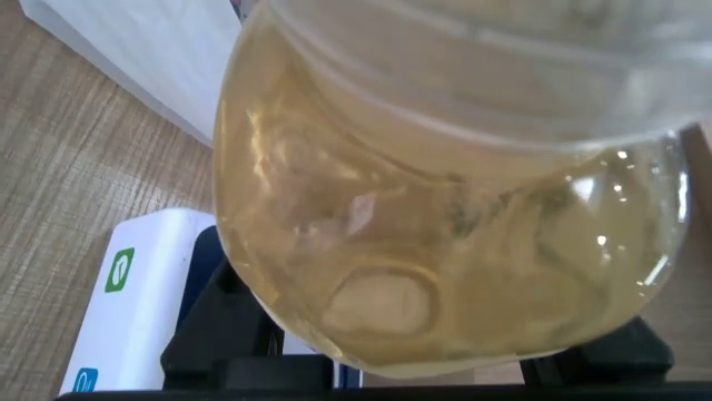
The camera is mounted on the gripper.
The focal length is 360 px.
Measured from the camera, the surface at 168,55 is 17 centimeters away.
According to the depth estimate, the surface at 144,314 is 11 centimeters from the camera.
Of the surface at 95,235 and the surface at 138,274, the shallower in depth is the surface at 138,274.
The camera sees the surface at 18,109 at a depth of 13 centimeters.
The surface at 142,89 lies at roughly 17 centimeters from the camera.
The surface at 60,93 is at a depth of 15 centimeters.
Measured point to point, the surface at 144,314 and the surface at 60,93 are 10 centimeters apart.
